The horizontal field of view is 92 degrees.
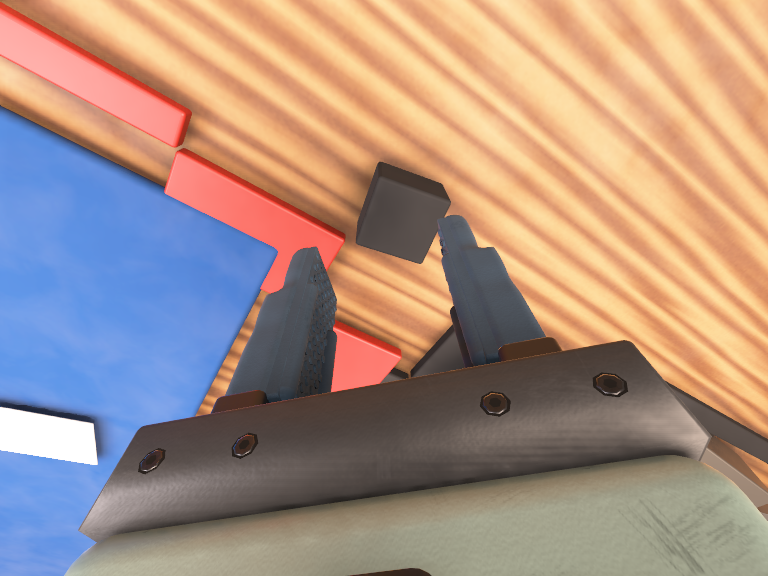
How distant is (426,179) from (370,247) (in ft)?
0.163

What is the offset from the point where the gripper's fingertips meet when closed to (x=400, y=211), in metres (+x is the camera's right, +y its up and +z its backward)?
(0.009, 0.028, -0.037)

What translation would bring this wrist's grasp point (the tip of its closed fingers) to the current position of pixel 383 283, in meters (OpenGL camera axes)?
(0.000, -0.008, -0.097)

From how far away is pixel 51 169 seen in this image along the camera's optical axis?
0.631ft

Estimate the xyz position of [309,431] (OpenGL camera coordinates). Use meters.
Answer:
(-0.013, -0.025, -0.063)

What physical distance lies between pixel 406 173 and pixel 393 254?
0.045 metres

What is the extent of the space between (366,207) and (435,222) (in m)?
0.037

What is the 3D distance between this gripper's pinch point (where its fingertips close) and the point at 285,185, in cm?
9.4

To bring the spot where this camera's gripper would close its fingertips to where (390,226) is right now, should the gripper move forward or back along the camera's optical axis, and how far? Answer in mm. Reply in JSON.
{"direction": "forward", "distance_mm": 42}

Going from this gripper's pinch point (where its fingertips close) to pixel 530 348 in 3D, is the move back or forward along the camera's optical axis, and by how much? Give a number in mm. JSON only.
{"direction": "back", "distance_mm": 76}

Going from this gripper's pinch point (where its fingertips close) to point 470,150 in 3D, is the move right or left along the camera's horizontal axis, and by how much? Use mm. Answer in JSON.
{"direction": "right", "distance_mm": 48}

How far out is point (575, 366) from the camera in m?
0.062

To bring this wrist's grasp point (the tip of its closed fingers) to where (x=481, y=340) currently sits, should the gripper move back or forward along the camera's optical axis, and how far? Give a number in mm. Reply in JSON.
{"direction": "back", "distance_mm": 68}

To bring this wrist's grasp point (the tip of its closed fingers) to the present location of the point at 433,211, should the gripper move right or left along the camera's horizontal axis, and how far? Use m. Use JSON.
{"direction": "right", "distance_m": 0.026}

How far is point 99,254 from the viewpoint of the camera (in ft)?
0.722

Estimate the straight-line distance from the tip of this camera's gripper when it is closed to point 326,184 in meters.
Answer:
0.083

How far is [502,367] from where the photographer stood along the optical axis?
0.213 feet

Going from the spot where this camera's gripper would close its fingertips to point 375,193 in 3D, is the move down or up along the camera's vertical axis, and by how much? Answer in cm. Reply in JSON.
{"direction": "up", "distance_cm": 3.6}

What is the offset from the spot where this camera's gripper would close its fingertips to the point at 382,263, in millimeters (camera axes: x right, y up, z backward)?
(-1, 5, -88)

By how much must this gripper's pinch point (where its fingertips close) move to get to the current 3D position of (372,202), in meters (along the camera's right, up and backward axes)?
(-0.006, 0.032, -0.034)
